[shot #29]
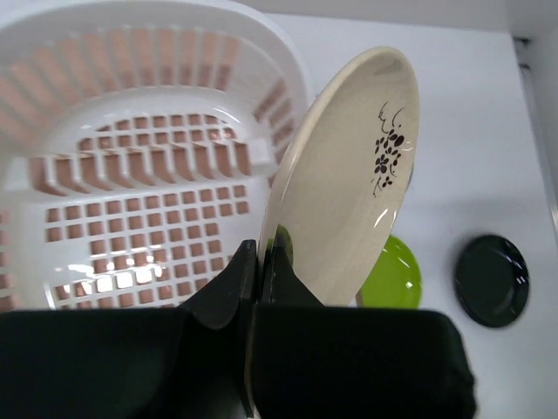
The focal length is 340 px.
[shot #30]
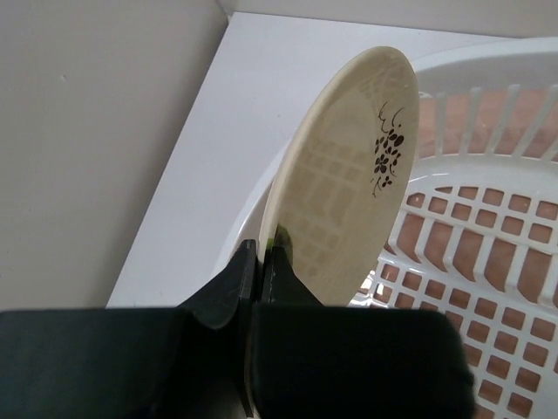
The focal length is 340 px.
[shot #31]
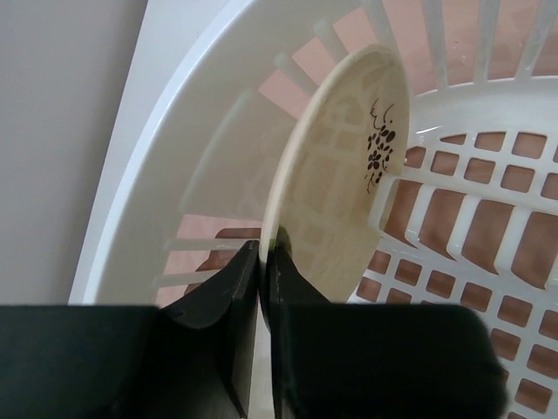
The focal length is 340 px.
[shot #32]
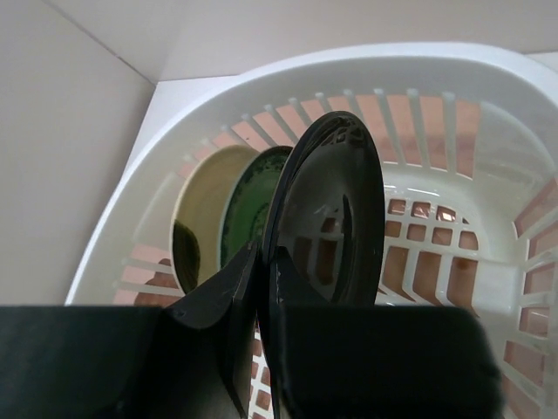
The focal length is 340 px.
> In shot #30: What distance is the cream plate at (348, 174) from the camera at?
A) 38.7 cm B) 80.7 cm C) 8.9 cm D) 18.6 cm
D
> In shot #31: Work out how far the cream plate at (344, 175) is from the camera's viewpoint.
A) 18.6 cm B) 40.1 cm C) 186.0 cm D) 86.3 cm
A
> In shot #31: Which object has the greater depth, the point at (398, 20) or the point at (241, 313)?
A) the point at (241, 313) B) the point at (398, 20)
B
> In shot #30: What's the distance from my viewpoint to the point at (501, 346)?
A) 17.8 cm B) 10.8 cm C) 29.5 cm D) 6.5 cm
C
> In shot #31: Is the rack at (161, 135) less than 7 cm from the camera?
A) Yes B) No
B
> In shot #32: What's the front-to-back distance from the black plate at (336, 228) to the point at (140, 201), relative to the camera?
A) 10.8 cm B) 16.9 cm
A
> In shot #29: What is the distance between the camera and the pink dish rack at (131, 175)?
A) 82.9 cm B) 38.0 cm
B
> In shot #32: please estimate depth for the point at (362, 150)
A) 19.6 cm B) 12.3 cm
A
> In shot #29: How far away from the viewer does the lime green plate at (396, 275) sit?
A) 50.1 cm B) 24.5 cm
A
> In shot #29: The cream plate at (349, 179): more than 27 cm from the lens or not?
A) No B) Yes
A
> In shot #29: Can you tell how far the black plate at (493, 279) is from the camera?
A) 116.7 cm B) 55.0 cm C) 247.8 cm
B
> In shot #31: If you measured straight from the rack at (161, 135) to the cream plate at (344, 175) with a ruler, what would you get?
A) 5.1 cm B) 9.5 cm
B
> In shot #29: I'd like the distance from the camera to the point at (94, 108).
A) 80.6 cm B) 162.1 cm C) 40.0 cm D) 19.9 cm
C
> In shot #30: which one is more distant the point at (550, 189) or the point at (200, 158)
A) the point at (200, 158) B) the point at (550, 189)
A
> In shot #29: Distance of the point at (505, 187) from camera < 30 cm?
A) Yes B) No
B
